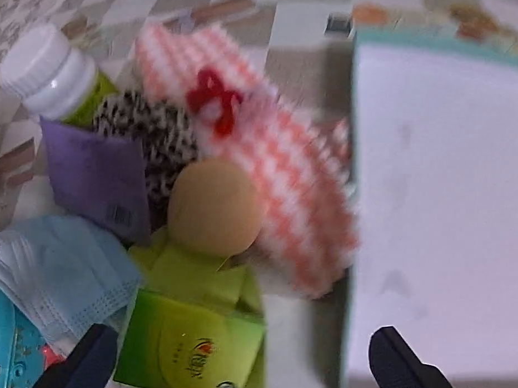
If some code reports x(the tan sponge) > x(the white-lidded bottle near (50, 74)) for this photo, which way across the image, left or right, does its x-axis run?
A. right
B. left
A
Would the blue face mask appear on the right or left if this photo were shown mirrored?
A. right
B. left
A
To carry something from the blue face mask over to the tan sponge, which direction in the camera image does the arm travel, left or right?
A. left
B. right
B
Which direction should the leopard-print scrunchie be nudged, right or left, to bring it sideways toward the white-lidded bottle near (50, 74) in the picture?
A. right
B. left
B
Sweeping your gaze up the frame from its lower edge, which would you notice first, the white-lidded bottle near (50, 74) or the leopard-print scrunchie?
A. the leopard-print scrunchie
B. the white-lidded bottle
A
